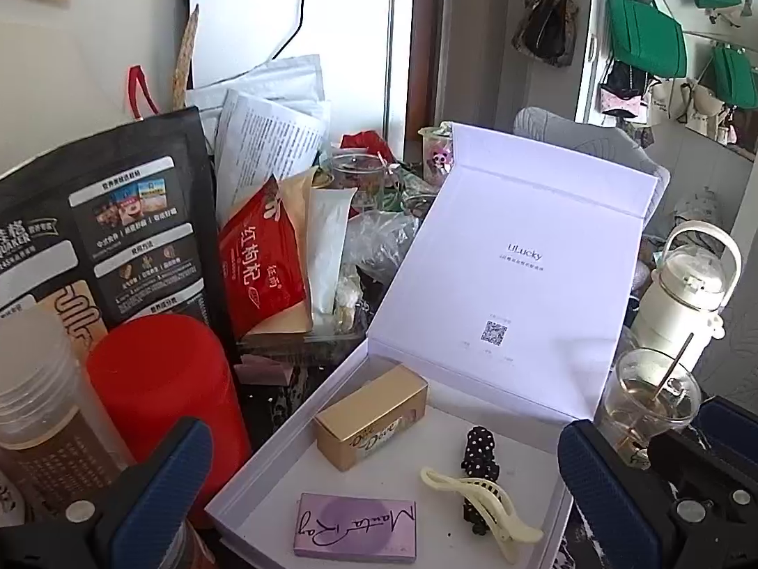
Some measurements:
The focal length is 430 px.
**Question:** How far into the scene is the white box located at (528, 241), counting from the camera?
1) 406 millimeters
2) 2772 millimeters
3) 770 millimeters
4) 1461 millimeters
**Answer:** 1

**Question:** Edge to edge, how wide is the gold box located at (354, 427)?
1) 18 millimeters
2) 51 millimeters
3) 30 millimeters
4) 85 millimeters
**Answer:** 2

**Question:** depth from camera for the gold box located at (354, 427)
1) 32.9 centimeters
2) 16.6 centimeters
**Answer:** 1

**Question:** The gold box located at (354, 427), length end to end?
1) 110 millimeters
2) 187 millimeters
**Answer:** 1

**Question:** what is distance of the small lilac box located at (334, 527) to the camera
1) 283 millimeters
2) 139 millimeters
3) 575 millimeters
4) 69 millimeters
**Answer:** 1

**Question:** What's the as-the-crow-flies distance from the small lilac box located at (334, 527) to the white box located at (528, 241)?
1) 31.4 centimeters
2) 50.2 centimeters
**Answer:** 1

